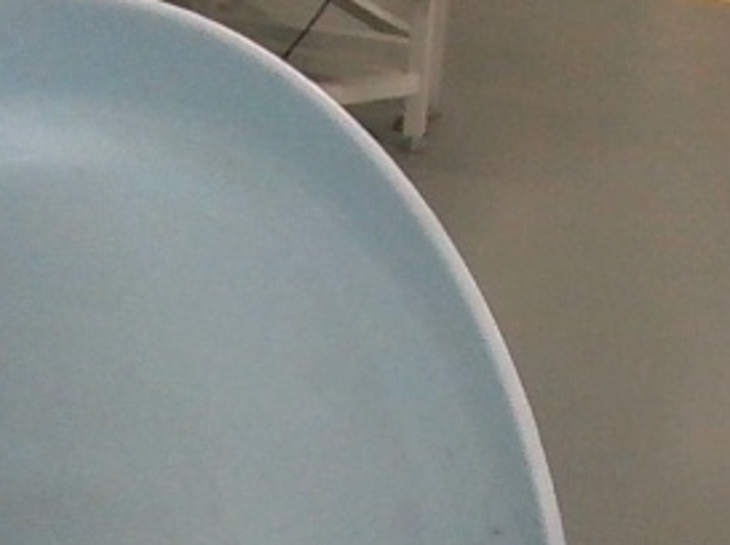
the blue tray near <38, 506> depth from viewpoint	5.3 in
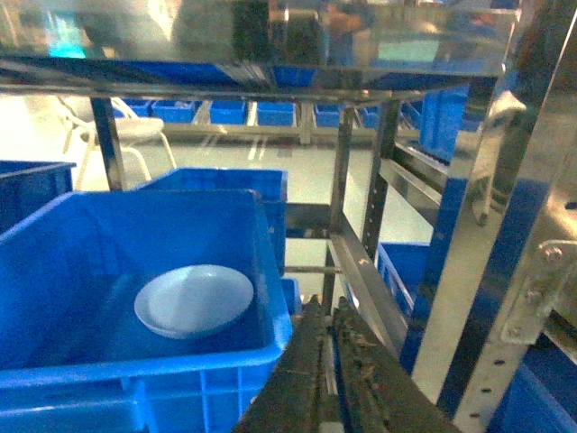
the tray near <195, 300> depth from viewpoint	23.7 in
